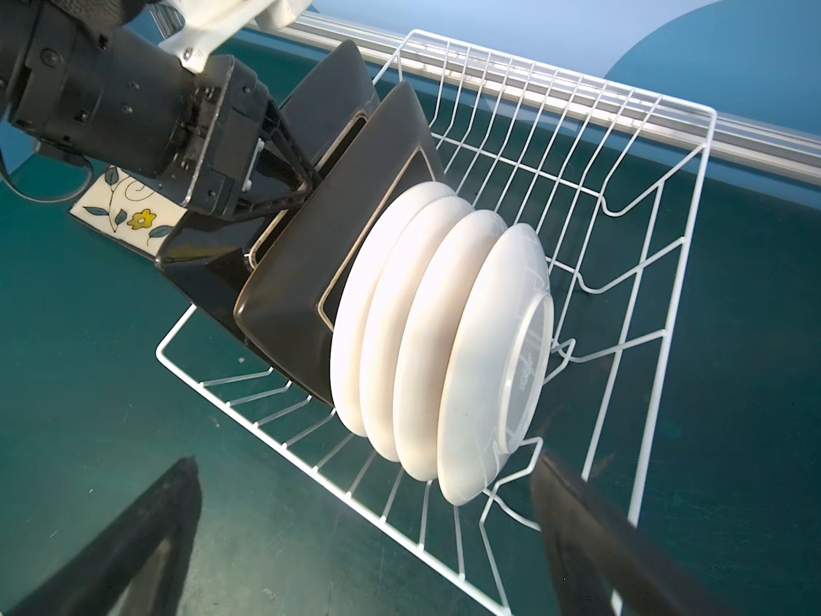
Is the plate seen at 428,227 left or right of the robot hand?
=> Hmm, right.
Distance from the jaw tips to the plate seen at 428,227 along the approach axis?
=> 160 millimeters ahead.
